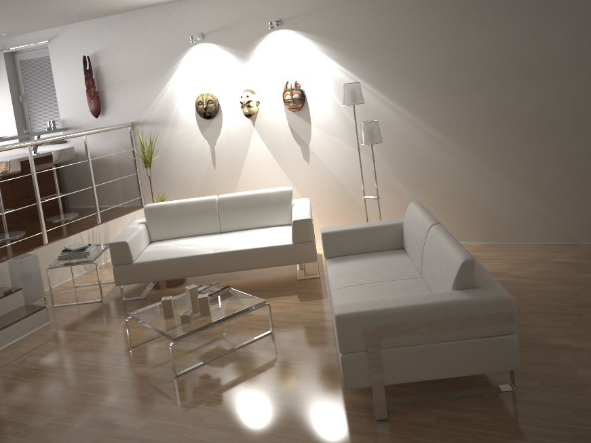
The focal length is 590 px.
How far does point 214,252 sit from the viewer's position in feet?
17.1

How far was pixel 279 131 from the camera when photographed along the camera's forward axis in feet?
20.7

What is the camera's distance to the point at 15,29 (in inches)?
275

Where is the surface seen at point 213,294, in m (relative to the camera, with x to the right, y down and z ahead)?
(-0.60, 0.53, 4.46)

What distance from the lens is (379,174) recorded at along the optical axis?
596 cm

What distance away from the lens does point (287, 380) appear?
3707 millimetres

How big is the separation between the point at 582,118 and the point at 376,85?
6.06 ft

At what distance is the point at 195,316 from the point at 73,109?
4.43 m

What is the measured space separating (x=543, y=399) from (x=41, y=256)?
4.73 m

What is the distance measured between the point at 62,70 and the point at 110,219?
7.07 feet

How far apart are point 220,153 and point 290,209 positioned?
142 centimetres

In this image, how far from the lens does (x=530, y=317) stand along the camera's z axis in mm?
4094

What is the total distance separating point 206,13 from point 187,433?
4.54 m

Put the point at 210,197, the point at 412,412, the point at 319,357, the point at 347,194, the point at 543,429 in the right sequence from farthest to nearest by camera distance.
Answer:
the point at 347,194
the point at 210,197
the point at 319,357
the point at 412,412
the point at 543,429

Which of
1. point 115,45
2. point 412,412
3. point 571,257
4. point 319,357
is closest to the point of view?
point 412,412

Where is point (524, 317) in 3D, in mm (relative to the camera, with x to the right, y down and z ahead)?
(1531, 629, 4113)

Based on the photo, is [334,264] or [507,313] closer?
[507,313]

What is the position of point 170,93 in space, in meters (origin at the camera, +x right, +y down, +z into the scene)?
(-1.45, -1.48, 6.77)

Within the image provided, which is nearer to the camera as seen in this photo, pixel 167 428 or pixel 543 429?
pixel 543 429

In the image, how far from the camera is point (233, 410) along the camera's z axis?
11.3 feet

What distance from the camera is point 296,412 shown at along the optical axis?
336 centimetres

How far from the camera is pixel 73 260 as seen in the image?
17.9ft

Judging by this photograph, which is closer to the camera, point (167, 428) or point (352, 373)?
point (352, 373)
